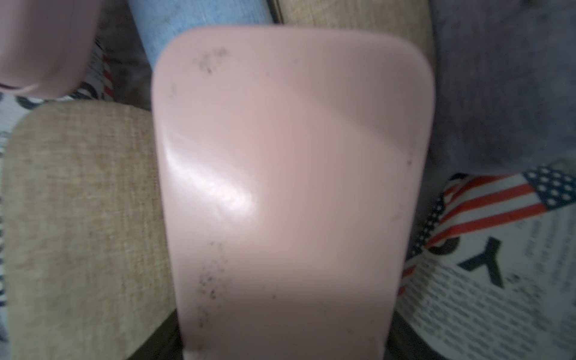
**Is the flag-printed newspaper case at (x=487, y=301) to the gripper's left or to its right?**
right

